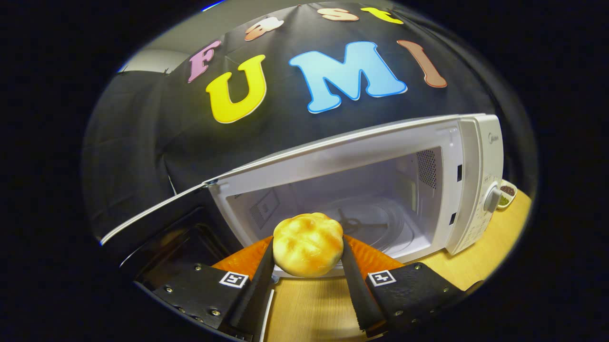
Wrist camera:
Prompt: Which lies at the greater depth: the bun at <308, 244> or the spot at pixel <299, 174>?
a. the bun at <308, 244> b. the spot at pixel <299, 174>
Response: b

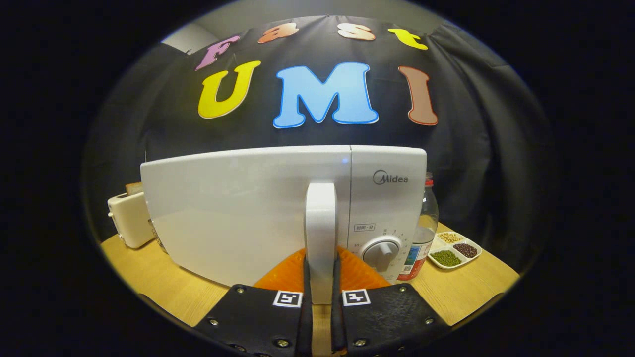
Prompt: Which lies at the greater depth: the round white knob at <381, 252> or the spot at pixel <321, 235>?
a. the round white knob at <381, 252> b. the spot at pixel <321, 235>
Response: a

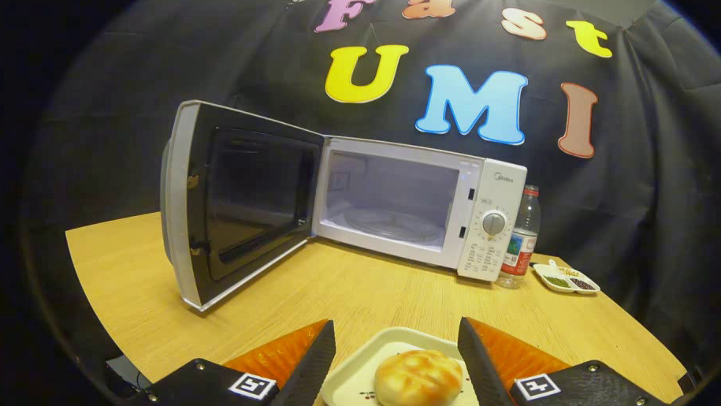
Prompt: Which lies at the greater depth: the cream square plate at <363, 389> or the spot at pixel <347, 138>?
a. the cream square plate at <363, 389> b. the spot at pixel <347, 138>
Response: b

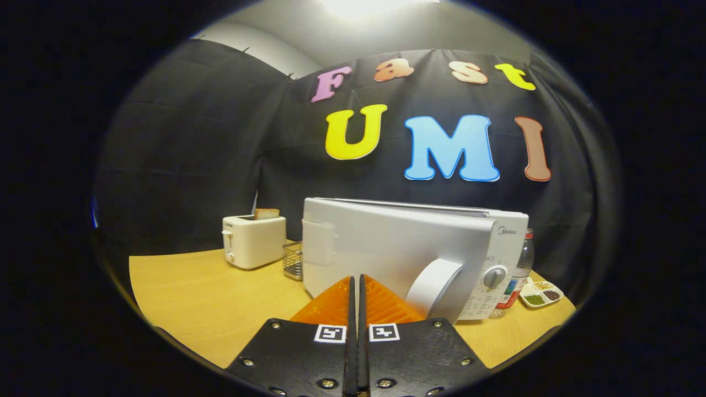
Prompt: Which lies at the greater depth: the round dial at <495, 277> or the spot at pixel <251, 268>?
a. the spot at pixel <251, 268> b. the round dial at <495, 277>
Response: a

